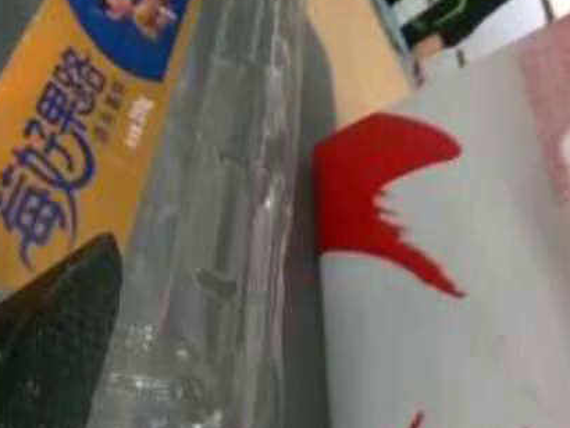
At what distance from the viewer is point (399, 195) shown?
0.377 meters

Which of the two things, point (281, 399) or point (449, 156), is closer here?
point (281, 399)

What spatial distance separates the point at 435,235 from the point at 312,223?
0.301ft

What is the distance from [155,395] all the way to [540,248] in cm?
18.4

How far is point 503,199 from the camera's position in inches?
13.25

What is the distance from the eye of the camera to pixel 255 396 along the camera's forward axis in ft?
0.941

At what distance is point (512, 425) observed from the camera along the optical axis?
0.936 ft

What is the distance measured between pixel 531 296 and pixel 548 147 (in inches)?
2.64

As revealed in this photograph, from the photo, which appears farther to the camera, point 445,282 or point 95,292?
point 445,282

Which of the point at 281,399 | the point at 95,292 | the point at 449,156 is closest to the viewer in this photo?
the point at 95,292

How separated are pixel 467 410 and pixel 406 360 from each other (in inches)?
1.48

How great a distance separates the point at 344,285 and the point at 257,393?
0.101m

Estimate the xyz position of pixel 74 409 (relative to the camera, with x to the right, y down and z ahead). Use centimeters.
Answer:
(-3.1, 2.2, 10.6)

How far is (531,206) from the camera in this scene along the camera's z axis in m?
0.325

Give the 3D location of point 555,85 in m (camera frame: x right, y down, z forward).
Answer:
(0.145, -0.052, 0.355)

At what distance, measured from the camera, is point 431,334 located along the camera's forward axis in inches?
12.78

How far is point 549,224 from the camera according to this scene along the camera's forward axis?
12.35 inches

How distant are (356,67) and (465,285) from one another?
35.1cm

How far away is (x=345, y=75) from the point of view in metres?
0.597

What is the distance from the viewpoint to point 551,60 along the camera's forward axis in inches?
14.41

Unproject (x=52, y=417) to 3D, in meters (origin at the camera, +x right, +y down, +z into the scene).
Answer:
(-0.032, 0.021, 0.098)

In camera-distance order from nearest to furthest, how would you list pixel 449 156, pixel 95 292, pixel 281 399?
pixel 95 292 < pixel 281 399 < pixel 449 156
